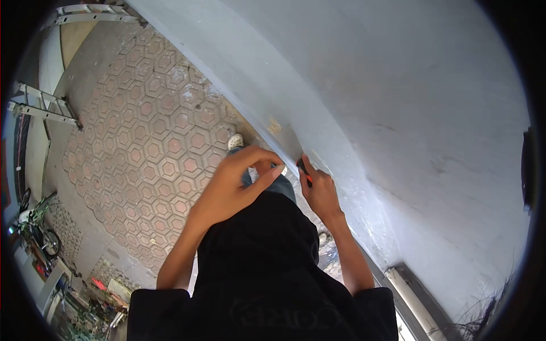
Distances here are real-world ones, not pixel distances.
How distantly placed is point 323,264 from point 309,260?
14.67 inches

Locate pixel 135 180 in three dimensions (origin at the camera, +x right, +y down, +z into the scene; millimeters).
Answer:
(-1166, 74, 1206)

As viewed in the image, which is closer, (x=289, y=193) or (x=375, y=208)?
(x=375, y=208)

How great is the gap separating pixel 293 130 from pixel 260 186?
0.833ft

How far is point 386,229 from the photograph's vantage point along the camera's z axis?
24.74 inches

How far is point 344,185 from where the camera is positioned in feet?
1.75

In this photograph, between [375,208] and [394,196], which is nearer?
[394,196]

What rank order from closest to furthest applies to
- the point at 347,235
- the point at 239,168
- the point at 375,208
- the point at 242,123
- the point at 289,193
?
the point at 239,168 → the point at 347,235 → the point at 375,208 → the point at 289,193 → the point at 242,123

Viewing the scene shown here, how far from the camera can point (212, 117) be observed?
1.18 m

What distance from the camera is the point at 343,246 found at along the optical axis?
1.125 feet

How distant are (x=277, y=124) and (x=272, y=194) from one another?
18.5 centimetres

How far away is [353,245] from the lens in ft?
1.12

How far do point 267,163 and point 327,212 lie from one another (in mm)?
188

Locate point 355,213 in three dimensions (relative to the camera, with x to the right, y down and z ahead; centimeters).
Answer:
(32.7, 15.6, 58.4)

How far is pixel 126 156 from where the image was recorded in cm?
114.5

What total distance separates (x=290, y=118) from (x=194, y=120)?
3.178 ft

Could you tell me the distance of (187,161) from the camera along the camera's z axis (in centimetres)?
124.8

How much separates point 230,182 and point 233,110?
3.538 feet

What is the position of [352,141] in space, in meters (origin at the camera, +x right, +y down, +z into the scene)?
(0.219, -0.080, 0.415)

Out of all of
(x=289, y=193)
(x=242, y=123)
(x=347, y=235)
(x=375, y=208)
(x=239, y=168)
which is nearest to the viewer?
(x=239, y=168)

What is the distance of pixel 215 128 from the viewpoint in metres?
1.20

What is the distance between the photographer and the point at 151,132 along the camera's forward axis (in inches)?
44.36

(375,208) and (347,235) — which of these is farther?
(375,208)
